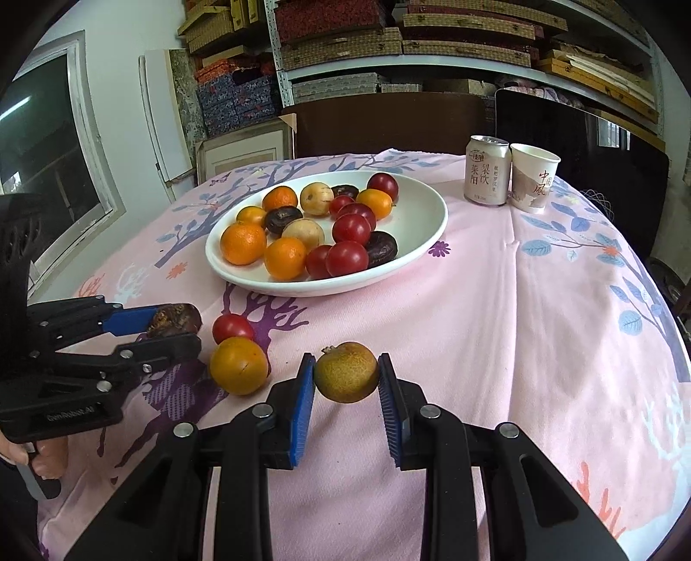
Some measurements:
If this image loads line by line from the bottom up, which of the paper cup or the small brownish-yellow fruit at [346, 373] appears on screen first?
The small brownish-yellow fruit
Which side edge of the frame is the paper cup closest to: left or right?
Right
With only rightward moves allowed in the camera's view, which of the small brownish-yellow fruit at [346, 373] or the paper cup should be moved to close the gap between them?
The small brownish-yellow fruit
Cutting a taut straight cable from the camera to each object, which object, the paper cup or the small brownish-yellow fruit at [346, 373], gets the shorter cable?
The small brownish-yellow fruit
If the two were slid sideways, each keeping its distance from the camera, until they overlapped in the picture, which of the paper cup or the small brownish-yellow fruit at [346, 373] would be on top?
The small brownish-yellow fruit
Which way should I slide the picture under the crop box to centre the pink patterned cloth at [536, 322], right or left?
Left
